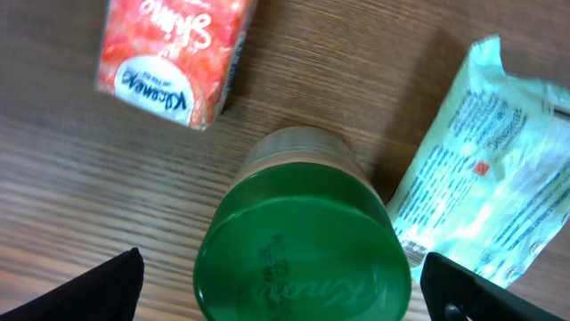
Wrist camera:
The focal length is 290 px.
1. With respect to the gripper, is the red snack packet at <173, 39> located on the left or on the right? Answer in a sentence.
The red snack packet at <173, 39> lies to the gripper's left.
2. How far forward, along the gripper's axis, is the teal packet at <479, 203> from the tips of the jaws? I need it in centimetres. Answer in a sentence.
The forward distance from the fingertips along the gripper's pointing direction to the teal packet at <479, 203> is 4.2cm.
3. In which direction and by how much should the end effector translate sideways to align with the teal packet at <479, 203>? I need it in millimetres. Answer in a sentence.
The sideways correction needed to align the end effector with the teal packet at <479, 203> is 92mm right.
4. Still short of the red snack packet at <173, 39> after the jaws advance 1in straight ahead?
yes
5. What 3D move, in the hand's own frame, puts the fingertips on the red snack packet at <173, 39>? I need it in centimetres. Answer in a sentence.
The hand-frame displacement from the fingertips to the red snack packet at <173, 39> is 4.5cm left, 6.7cm up and 5.6cm forward.
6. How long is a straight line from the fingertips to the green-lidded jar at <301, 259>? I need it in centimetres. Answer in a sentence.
The green-lidded jar at <301, 259> is located 1.7cm from the end effector's fingertips.
